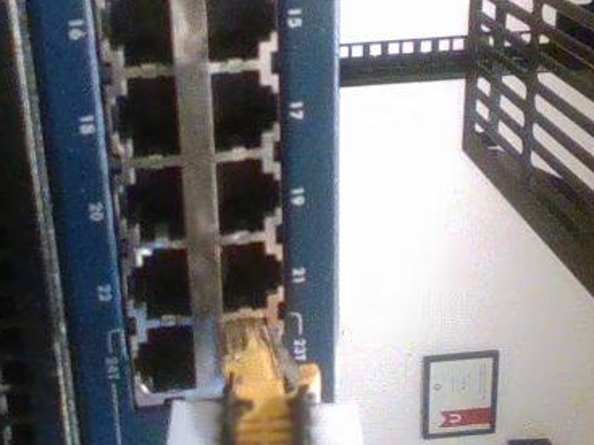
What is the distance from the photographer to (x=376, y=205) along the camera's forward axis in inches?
121.66

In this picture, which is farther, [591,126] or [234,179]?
[591,126]

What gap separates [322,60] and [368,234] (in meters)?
2.99

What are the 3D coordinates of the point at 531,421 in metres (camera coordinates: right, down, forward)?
(0.819, 0.696, 3.479)

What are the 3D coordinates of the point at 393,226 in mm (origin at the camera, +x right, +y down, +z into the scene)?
(304, 13, 3121)

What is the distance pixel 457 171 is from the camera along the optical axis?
3063 mm

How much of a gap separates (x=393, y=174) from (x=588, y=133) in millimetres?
2644

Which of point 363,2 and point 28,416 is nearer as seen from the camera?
point 28,416

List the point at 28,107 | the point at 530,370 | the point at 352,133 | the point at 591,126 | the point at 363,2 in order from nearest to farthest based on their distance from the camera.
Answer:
the point at 28,107 < the point at 591,126 < the point at 363,2 < the point at 352,133 < the point at 530,370

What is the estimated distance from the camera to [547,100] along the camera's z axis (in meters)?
0.46

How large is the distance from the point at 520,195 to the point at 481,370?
2.96 metres

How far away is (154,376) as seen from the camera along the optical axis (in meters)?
0.16

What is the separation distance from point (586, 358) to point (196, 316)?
339.6cm

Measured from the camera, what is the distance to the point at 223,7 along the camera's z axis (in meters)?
0.14

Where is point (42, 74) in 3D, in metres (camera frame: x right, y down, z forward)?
(-0.036, -0.021, 0.140)

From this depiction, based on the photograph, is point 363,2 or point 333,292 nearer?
point 333,292

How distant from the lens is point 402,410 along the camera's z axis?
11.232 feet

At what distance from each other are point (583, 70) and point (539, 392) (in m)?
3.15

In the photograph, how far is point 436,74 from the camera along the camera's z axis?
87.2 centimetres

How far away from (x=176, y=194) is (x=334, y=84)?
0.03m

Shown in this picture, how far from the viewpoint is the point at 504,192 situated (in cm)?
53.2

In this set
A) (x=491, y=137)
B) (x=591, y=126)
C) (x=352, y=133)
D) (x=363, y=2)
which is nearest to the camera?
(x=591, y=126)

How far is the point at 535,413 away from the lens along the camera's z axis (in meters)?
3.46
